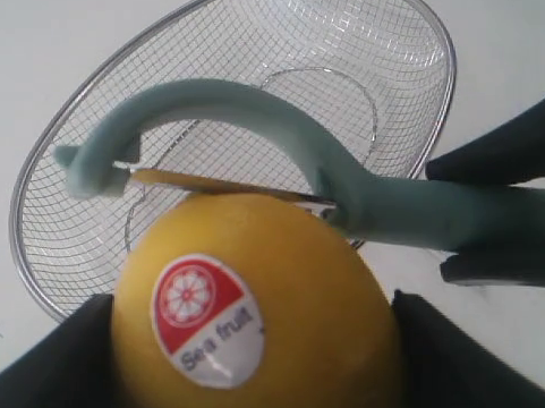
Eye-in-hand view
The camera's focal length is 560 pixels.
Question: Work out how far the lemon at (250, 334) is from the camera's viewpoint. Give it in cm.
Answer: 9.2 centimeters

Question: is the basket at (433, 47) more distant from the lens than the red-and-white sticker at (207, 319)
True or false?
Answer: True

Question: Distance from the lemon at (250, 334) to the red-and-white sticker at (207, 319)? Give it in cm.
Answer: 0.8 centimeters

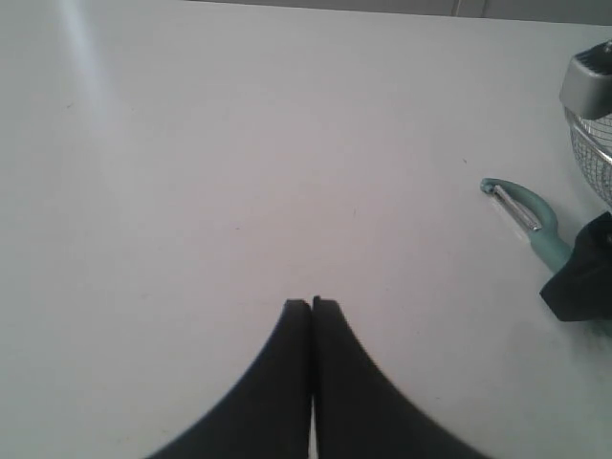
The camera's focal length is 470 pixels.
Question: Work out how far the peeler at (552, 250) is from the camera's viewpoint. Give it in cm.
Answer: 31.5 centimeters

Question: is the white table at (192, 143) more distant from the lens than point (99, 262)
True or false?
Answer: True

Question: Distance from the peeler at (552, 250) to the white table at (192, 143)? Give it in cm.
Answer: 28.8 centimeters

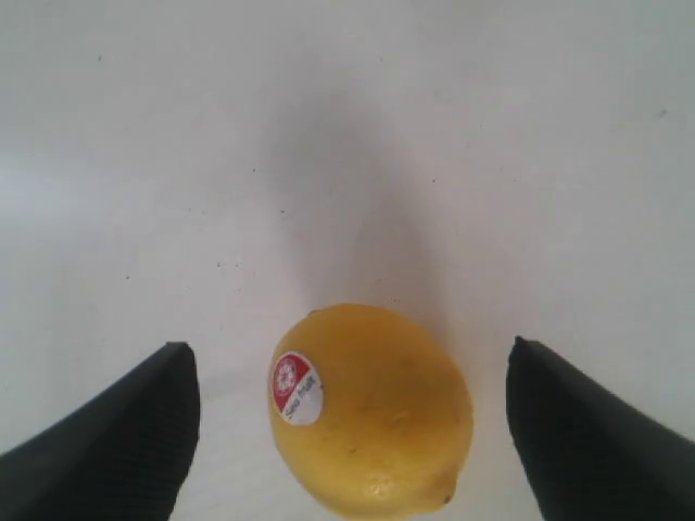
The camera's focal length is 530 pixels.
Question: Work out how far point (395, 53) is from the camera's viewpoint. Give it in cm.
Answer: 19.8 centimeters

Question: is the yellow lemon at (375, 407) more distant from the lens than point (186, 229)
True or false?
Answer: False

Question: Distance from the yellow lemon at (375, 407) to point (614, 75)? Give it in cm.
Answer: 12.1 centimeters

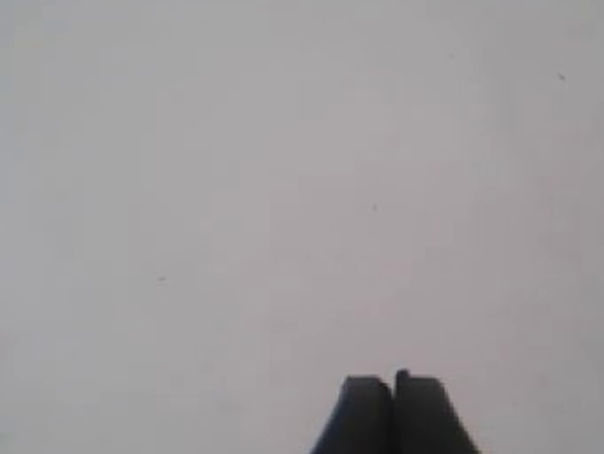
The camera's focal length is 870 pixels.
Question: Work out how far point (204, 437) is from the camera's viewpoint. Give it in cm.
Answer: 27.9 centimeters

Question: is point (100, 164) more distant from the lens than point (580, 373)
True or false?
Answer: True

Question: Distance from point (512, 23) to point (100, 164)? Give it in cm.
Answer: 21.9 centimeters

